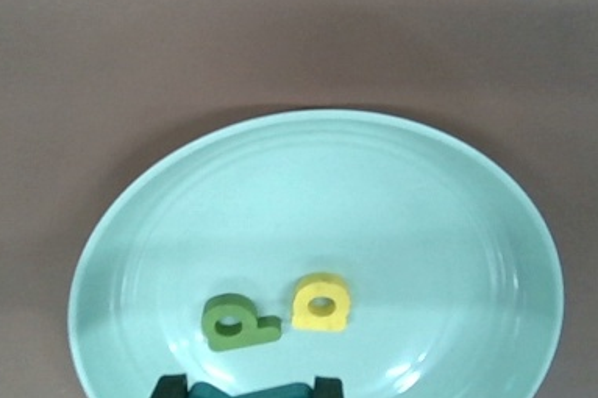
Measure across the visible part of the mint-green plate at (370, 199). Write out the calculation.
Real size ≈ 18.9 cm
Edges: (86, 248), (561, 320)
Apparent size = sqrt((561 - 86)^2 + (320 - 248)^2) = 480 px
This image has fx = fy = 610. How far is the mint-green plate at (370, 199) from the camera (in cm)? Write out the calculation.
Distance = focal length * real size / apparent size = 610 * 18.9 / 480 = 24.0 cm
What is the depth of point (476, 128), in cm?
23.6
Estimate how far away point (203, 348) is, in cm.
27.1
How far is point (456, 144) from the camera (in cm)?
20.8
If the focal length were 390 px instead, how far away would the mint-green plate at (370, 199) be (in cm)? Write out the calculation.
Distance = focal length * real size / apparent size = 390 * 18.9 / 480 = 15.4 cm
